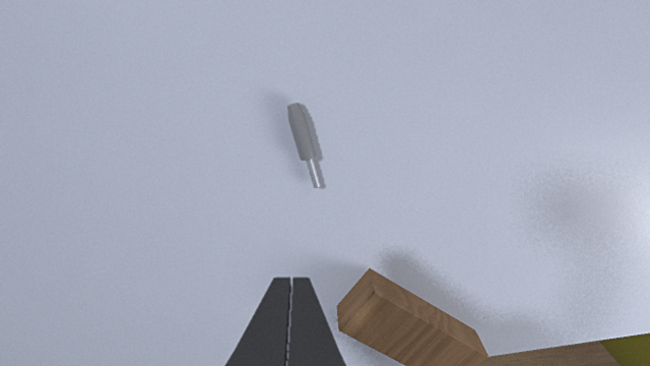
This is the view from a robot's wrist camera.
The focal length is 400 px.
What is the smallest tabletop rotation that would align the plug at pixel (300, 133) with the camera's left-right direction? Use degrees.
Roughly 75°

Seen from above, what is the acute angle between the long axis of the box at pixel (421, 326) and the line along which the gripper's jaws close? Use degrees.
Roughly 34°

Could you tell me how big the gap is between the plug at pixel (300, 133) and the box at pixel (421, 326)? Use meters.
Roughly 0.063 m

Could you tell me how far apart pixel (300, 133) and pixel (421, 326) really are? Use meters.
Roughly 0.132 m

